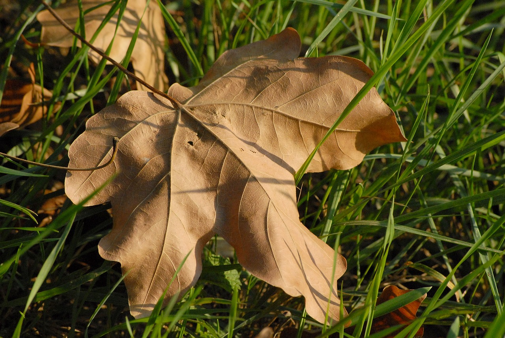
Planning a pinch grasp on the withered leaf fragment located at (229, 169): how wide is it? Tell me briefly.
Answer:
The true width of the withered leaf fragment located at (229, 169) is 10.5 centimetres.
